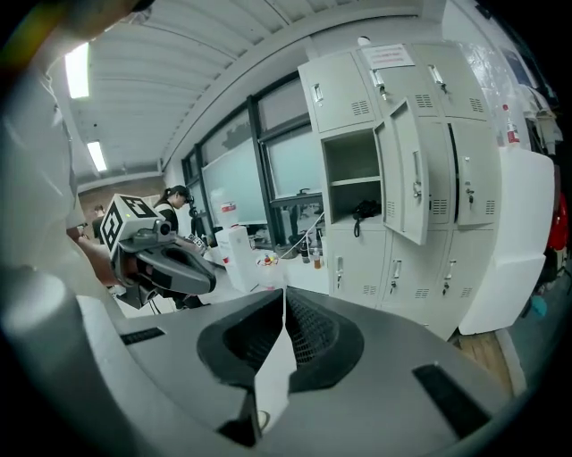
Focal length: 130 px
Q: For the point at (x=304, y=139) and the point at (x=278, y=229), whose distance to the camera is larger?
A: the point at (x=278, y=229)
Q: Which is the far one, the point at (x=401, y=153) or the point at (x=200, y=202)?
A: the point at (x=200, y=202)
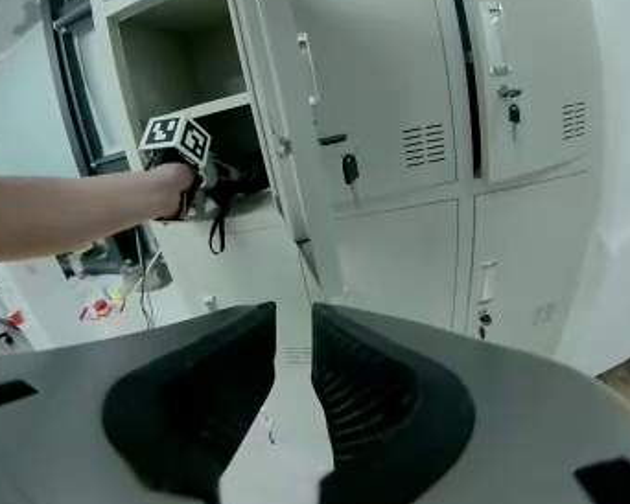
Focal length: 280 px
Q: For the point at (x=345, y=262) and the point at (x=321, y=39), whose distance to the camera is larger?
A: the point at (x=345, y=262)
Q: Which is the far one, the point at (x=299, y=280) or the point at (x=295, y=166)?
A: the point at (x=299, y=280)
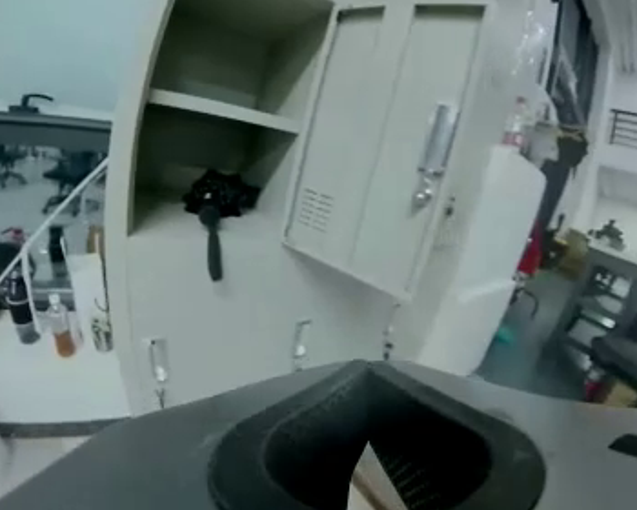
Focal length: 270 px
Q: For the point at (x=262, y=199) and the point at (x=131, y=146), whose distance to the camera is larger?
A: the point at (x=262, y=199)
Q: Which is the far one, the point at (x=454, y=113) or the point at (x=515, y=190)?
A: the point at (x=515, y=190)
